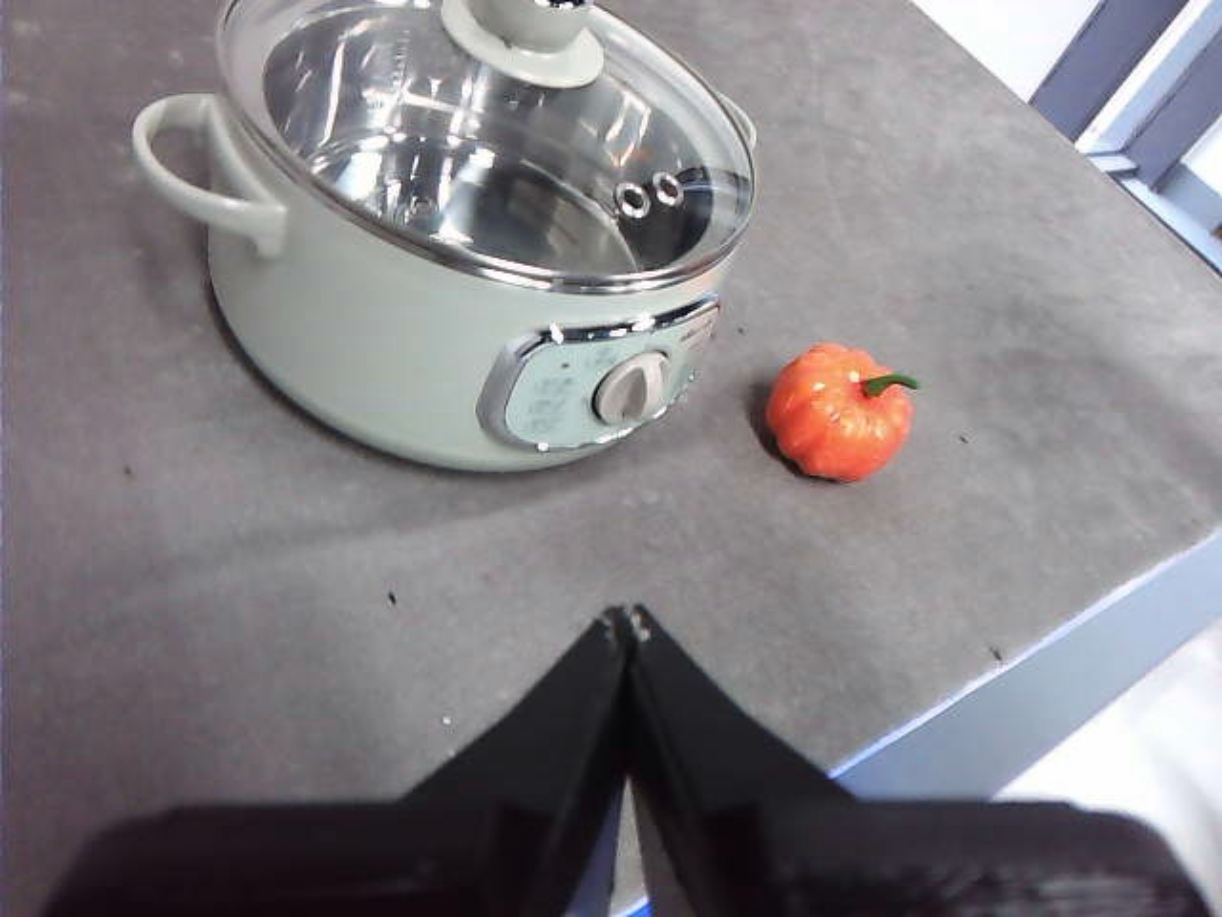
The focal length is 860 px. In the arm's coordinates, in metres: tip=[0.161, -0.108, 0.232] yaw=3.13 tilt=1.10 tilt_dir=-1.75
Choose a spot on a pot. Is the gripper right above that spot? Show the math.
Pot: pixel (367, 209)
Where the gripper would land: below the picture
Error right in the picture ≈ -0.069 m
Error up in the picture ≈ 0.206 m
Picture right, in the arm's axes = (cos(yaw), sin(yaw)) = (cos(3.13), sin(3.13)) = (-1.000, 0.012)
Picture up, in the arm's axes = (-sin(yaw), cos(yaw)) = (-0.012, -1.000)
Move = error right * picture right + error up * picture up = -0.069 * (-1.000, 0.012) + 0.206 * (-0.012, -1.000) = (0.067, -0.207) m
Target = tip + move = (0.161, -0.108) + (0.067, -0.207) = (0.228, -0.315) m
Length of the move = sqrt(0.067^2 + (-0.207)^2) = 0.218 m
Lined up (within 0.02 m)? 0.218 >= 0.02, so no
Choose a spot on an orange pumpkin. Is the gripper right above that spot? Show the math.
Orange pumpkin: pixel (837, 415)
Where the gripper would land: below the picture
Error right in the picture ≈ 0.181 m
Error up in the picture ≈ 0.263 m
Picture right, in the arm's axes = (cos(yaw), sin(yaw)) = (cos(3.13), sin(3.13)) = (-1.000, 0.012)
Picture up, in the arm's axes = (-sin(yaw), cos(yaw)) = (-0.012, -1.000)
Move = error right * picture right + error up * picture up = 0.181 * (-1.000, 0.012) + 0.263 * (-0.012, -1.000) = (-0.184, -0.261) m
Target = tip + move = (0.161, -0.108) + (-0.184, -0.261) = (-0.023, -0.369) m
Length of the move = sqrt((-0.184)^2 + (-0.261)^2) = 0.319 m
Lined up (within 0.02 m)? 0.319 >= 0.02, so no
